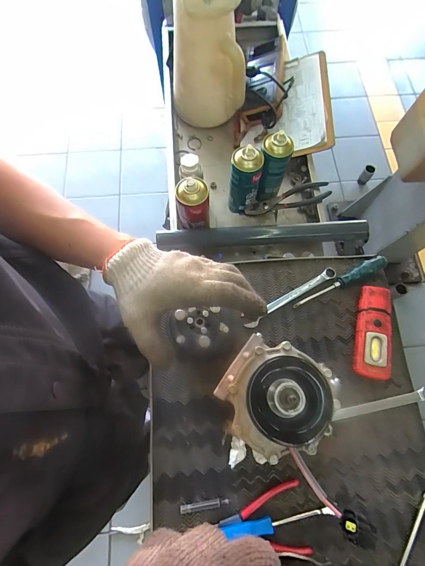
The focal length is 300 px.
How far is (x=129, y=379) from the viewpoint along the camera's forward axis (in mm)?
433

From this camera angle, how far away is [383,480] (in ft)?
1.537

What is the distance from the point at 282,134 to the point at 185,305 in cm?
43.4

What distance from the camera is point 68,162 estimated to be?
1621 mm

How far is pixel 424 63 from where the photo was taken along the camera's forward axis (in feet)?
6.416

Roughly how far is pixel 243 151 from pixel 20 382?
20.47 inches

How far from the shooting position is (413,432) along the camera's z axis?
0.483m

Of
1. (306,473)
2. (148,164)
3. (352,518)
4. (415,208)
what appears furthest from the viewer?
(148,164)

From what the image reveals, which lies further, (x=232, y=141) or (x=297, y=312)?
(x=232, y=141)

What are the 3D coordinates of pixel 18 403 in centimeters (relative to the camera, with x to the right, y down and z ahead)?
(-12.3, 7.6, 18.7)

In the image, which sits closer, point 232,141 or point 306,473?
point 306,473

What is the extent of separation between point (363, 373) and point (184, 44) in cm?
72.5

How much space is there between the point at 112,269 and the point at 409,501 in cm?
56.2

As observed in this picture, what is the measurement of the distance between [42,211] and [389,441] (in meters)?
0.603

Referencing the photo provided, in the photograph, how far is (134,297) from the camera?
30.6 cm

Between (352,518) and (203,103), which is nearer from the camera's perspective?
(352,518)

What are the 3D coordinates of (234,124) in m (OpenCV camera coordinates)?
(0.059, -0.423, 0.789)

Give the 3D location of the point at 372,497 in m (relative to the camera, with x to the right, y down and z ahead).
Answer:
(0.250, 0.335, 0.461)

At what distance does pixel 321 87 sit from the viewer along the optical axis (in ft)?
2.407

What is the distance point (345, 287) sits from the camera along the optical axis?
0.555 m

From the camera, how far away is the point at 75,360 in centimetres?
25.7

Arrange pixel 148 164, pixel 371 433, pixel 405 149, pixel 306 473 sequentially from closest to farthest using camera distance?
pixel 306 473, pixel 371 433, pixel 405 149, pixel 148 164

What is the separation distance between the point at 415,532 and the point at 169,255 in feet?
1.790
